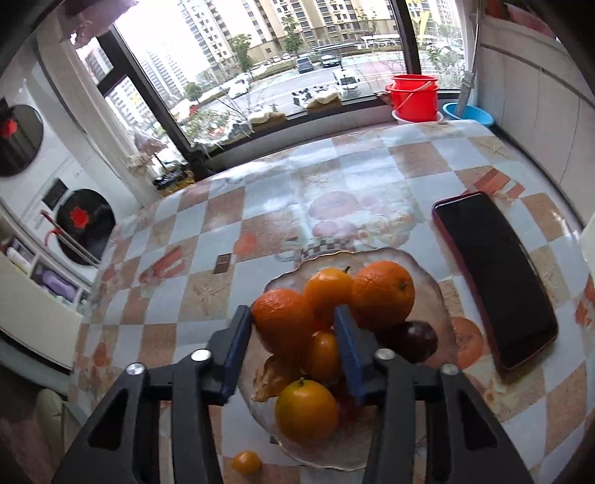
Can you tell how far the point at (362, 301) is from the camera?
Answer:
Around 112 mm.
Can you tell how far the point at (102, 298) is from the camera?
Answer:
Around 303 mm.
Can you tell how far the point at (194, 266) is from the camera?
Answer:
Around 255 mm.
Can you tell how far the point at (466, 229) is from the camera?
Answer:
Around 154 mm.
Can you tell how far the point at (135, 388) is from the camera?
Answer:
Around 53 mm.
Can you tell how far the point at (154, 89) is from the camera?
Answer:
Around 1052 mm.
